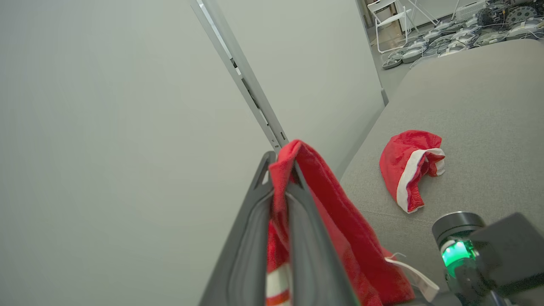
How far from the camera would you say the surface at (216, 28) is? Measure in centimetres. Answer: 61.1 centimetres.
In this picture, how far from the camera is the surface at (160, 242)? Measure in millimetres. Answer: It's roughly 521 millimetres from the lens.
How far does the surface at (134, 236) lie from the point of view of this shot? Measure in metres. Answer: 0.483 metres or so.
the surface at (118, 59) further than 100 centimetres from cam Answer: nope
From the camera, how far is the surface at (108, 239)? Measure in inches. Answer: Depth: 17.6 inches.
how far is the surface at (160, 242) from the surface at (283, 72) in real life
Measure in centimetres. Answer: Around 69.1 centimetres, point to point.
